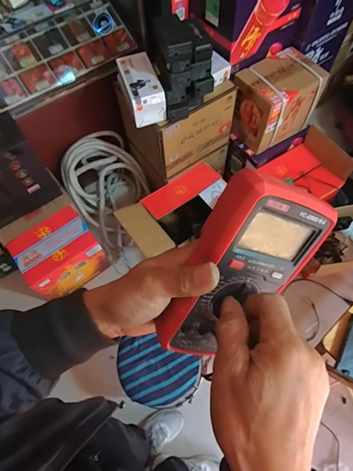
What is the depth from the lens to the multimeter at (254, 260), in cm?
28.0
